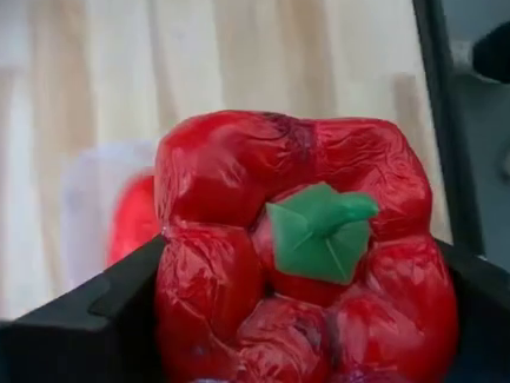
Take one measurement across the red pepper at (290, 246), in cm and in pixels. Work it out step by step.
True size: about 5.5 cm
Edge pixels: (167, 246), (434, 247)
Size in pixels = sqrt((434 - 167)^2 + (247 - 246)^2) = 267 px
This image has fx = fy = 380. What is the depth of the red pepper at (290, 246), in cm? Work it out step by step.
Depth = focal length * true size / size in pixels = 380 * 5.5 / 267 = 7.8 cm
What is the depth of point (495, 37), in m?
0.946
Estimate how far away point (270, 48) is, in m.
0.269
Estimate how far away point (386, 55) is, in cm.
26.9
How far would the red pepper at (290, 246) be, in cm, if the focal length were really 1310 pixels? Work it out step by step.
Depth = focal length * true size / size in pixels = 1310 * 5.5 / 267 = 27.0 cm
